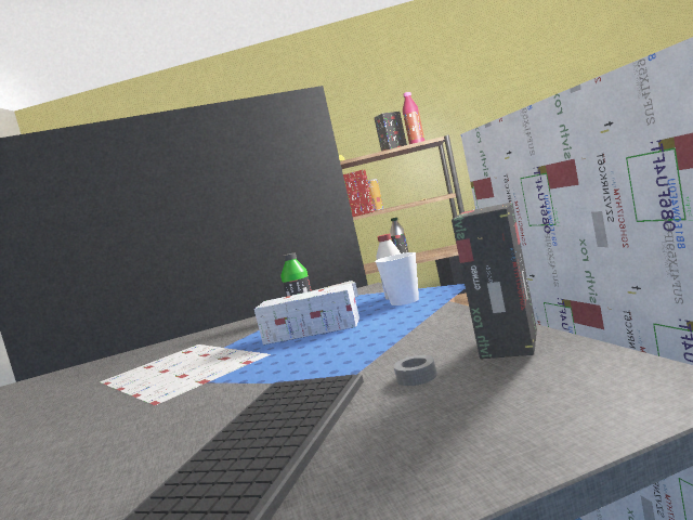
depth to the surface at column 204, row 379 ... 31 inches
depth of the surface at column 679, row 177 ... 32 inches
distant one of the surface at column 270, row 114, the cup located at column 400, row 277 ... the surface at column 270, row 114
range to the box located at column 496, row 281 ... 23 inches
